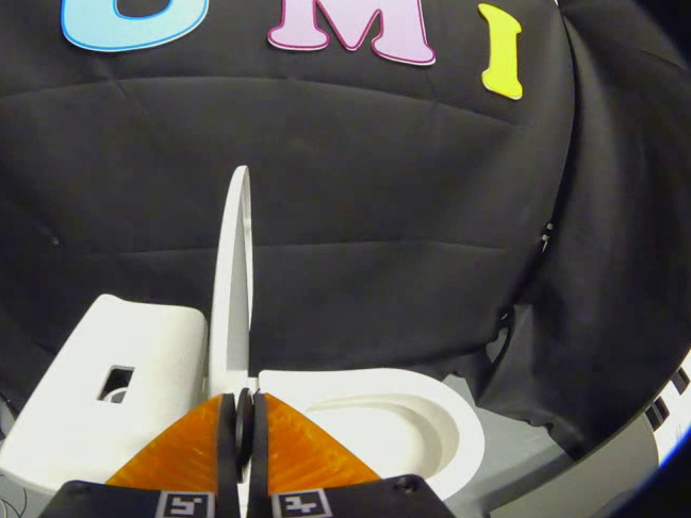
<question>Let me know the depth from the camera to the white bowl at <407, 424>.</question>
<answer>About 605 millimeters</answer>
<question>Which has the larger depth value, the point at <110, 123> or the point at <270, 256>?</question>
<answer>The point at <270, 256></answer>
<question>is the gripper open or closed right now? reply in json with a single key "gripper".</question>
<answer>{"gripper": "closed"}</answer>
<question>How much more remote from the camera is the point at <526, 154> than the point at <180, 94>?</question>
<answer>About 350 millimeters</answer>
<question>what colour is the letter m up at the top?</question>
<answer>the letter m is light purple-pink.</answer>
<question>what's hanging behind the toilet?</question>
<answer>a dark cloth with big letters on it is hanging behind the toilet.</answer>
